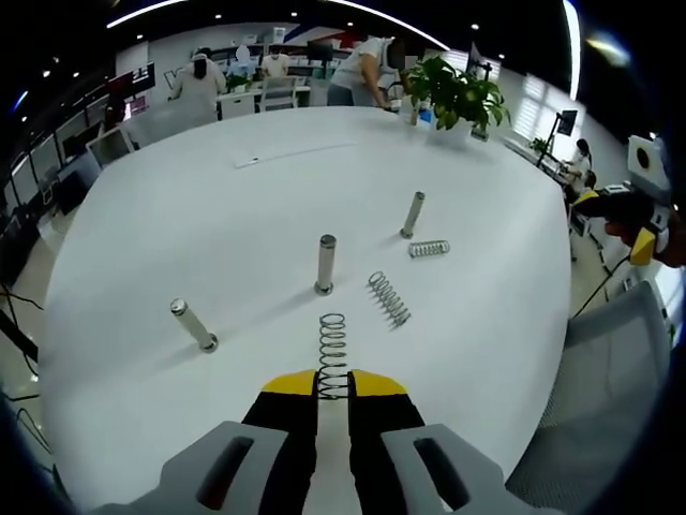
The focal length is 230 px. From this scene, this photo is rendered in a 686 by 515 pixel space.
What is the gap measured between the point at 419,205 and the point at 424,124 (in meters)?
1.013

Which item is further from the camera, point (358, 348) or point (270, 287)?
point (270, 287)

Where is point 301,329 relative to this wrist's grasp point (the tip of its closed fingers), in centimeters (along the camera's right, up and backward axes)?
(-3.2, 0.9, -6.0)

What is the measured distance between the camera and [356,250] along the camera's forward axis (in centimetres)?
24.2

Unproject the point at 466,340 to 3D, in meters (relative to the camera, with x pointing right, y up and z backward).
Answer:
(0.120, -0.068, -0.178)

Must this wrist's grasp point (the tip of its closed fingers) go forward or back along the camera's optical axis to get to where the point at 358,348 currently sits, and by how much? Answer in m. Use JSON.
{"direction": "forward", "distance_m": 0.054}

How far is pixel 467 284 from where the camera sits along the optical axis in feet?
0.734

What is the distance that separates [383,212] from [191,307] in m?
0.256

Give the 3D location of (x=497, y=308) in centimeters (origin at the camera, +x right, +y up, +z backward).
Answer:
(17.9, -4.6, -20.4)

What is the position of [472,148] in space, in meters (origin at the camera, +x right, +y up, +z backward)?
(0.579, 0.511, -0.749)

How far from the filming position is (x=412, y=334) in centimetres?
18.1

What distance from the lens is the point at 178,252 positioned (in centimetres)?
21.7

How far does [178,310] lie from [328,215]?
212mm

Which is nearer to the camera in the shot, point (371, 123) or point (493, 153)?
point (371, 123)

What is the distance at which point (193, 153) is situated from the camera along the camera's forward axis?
0.438 metres

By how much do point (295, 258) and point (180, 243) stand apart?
0.490 ft

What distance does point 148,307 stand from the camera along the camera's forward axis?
16.6 centimetres

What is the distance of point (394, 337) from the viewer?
17.8 cm

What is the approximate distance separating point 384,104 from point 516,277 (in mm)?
1333

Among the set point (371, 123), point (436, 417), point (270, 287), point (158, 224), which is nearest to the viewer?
point (436, 417)

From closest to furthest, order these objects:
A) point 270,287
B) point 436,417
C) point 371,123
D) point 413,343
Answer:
point 436,417 → point 413,343 → point 270,287 → point 371,123

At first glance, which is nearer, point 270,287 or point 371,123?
point 270,287

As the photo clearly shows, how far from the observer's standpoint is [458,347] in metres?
0.173

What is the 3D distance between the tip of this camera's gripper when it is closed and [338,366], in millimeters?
43

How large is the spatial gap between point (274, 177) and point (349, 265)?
22.0cm

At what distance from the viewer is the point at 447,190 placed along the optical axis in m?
0.381

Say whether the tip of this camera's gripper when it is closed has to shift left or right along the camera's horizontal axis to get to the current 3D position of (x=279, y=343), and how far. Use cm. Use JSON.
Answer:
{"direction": "left", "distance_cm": 4.9}
